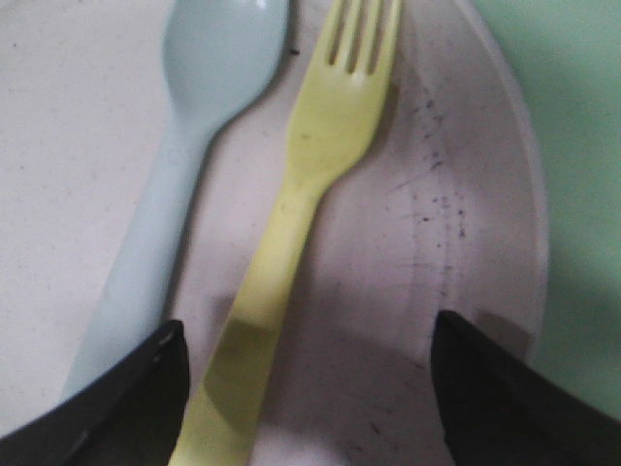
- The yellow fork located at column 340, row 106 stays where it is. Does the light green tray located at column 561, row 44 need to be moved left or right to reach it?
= left
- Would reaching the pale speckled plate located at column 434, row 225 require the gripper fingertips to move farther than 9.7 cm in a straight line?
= No
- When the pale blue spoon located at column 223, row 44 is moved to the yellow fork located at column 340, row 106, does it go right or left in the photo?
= right
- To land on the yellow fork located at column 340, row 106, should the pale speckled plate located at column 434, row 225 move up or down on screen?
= up
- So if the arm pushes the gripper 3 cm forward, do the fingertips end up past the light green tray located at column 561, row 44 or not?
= No
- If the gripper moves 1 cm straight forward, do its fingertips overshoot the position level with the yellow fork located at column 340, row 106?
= No
